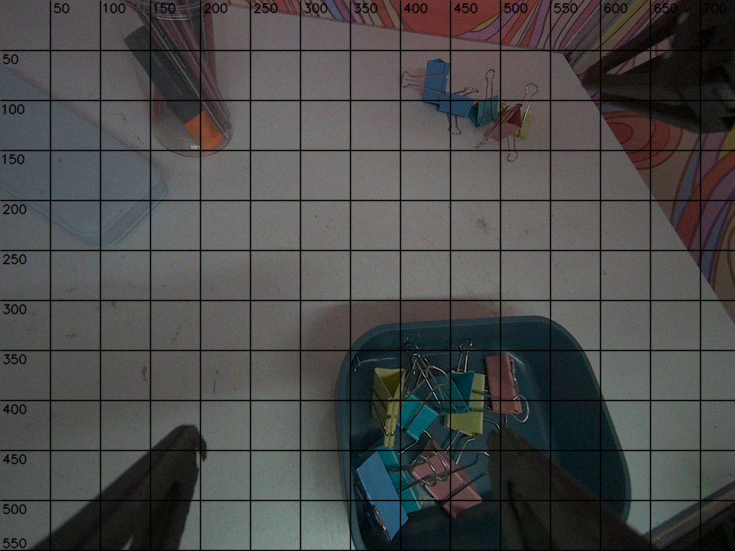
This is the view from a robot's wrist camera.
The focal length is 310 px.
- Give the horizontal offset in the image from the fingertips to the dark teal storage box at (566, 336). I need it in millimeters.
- right 215 millimeters
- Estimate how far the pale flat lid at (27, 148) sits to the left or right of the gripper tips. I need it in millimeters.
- left 273 millimeters
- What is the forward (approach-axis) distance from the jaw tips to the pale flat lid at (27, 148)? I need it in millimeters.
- around 222 millimeters
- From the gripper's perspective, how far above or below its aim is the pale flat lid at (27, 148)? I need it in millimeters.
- up 56 millimeters
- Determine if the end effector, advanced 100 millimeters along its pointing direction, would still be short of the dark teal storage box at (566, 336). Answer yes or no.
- yes
